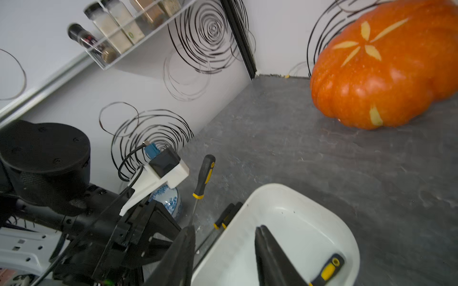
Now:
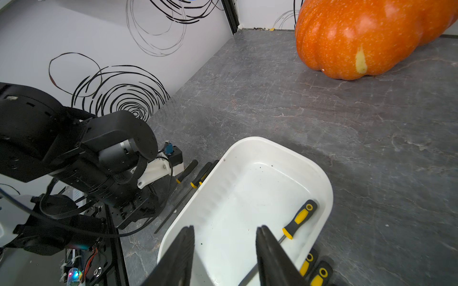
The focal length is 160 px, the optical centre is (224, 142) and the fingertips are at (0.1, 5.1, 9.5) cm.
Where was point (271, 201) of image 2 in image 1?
[295, 251]
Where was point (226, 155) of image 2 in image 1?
[249, 201]
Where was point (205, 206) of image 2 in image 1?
[229, 250]
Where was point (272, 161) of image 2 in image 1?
[294, 208]
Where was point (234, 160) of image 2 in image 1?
[256, 205]
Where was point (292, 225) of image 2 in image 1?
[319, 280]
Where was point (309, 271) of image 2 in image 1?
out of view
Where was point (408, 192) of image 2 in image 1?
[444, 254]
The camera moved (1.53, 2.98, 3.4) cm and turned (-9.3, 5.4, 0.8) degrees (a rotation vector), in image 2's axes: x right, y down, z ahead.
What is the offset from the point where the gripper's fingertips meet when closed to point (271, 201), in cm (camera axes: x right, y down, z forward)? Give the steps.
Same point in image 1: (295, 251)
Lens distortion: small, but non-square pixels can throw off triangulation
Depth ≈ 26.6 cm
Right of the camera ≈ 7.9 cm
Down from the camera ≈ 9.2 cm
From the fingertips = (right, down, depth) − fingertips = (7.9, 9.2, 26.6) − (0.1, 5.1, 9.5) = (7.8, 4.1, 17.1) cm
Is that point where the fingertips would close? no
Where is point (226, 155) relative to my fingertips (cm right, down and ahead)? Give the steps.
Same point in image 1: (249, 201)
Lens distortion: small, but non-square pixels can throw off triangulation
Depth ≈ 27.4 cm
Right of the camera = (x − centre x) × depth ÷ focal length = (226 − 224) × 27.4 ÷ 160 = 0.3 cm
Down from the camera = (y − centre y) × depth ÷ focal length = (155 − 142) × 27.4 ÷ 160 = 2.2 cm
From the fingertips = (right, down, depth) − fingertips = (0.3, 2.2, 27.4) − (0.1, 5.1, 9.5) = (0.2, -2.9, 17.9) cm
Is that point where the fingertips would close? no
